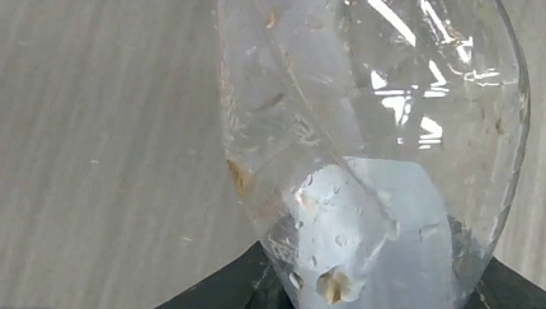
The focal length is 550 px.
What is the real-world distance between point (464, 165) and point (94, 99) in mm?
256

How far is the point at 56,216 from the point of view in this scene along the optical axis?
11.52 inches

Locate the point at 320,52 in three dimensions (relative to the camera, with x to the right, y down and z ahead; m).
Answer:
(0.007, -0.015, 0.083)

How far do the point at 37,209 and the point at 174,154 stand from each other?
0.232 ft

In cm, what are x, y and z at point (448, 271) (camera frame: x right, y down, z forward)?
(2.7, 1.8, 8.1)

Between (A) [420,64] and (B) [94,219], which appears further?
(B) [94,219]

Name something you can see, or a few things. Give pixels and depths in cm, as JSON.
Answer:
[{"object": "bottle", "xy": [373, 106], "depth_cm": 8.0}]

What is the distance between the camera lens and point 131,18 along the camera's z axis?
31.2 centimetres

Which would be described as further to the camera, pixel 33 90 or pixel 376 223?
pixel 33 90

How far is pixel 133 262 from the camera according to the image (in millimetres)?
281

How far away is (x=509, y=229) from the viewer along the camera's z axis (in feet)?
0.836

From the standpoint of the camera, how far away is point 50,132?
0.303 m

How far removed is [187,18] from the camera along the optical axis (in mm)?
307

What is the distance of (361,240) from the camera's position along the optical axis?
8.1 centimetres

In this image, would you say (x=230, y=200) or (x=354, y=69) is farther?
(x=230, y=200)

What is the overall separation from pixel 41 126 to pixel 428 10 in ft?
0.868

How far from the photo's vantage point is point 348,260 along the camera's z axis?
8.3 cm

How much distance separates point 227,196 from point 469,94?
21.1cm
